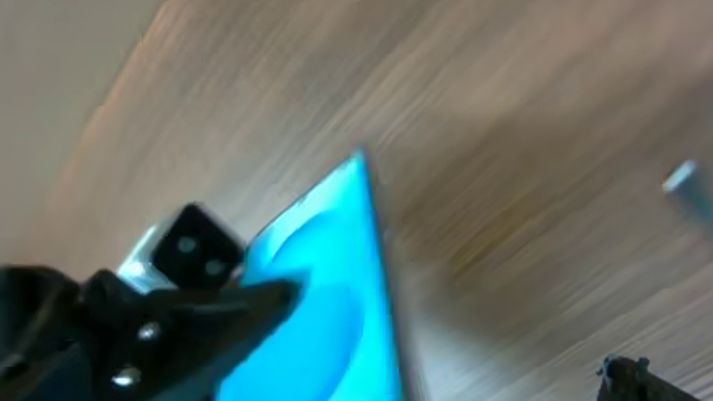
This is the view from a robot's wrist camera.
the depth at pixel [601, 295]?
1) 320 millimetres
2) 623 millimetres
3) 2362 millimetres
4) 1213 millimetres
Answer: 1)
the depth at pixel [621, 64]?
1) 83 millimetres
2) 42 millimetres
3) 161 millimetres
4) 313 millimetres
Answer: 4)
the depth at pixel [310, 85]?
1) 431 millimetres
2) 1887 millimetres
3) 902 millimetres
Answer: 1)
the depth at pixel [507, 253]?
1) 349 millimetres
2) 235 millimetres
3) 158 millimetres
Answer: 1)
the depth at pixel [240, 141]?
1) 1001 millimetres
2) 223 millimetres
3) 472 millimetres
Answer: 3)
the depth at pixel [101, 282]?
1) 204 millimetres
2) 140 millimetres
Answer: 1)
